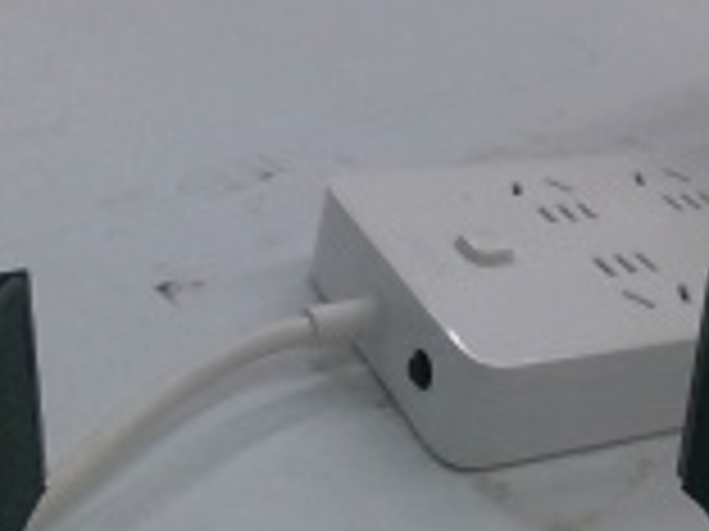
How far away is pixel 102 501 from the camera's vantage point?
19.4 centimetres

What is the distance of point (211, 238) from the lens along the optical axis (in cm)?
28.7

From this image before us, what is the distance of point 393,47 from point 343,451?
267 mm

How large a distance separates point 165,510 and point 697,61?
0.390 metres

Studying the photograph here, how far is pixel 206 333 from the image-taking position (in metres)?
0.248

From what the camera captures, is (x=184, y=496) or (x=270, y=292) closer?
(x=184, y=496)

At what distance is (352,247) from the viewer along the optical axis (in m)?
0.247

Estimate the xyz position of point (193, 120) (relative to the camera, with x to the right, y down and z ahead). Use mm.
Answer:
(-58, -52, 353)

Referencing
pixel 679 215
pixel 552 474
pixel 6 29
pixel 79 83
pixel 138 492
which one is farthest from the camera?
pixel 6 29

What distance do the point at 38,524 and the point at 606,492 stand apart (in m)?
0.123

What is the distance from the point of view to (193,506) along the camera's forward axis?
0.197m

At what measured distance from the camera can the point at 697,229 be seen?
27.2cm

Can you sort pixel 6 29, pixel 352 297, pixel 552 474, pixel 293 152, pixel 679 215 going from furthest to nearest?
pixel 6 29 → pixel 293 152 → pixel 679 215 → pixel 352 297 → pixel 552 474

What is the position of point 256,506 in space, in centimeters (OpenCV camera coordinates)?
(-2.0, 5.0, 20.0)

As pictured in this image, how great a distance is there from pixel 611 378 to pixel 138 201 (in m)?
0.152

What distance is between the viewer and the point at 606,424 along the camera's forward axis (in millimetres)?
228

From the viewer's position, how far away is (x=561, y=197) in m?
0.275

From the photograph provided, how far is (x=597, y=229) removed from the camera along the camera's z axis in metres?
0.263

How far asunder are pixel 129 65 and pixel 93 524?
241 mm

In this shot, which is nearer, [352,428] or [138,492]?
[138,492]

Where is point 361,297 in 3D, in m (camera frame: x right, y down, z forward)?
(0.001, 0.008, 0.245)

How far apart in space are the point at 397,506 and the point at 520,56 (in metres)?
0.301

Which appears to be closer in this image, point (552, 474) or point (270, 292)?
point (552, 474)
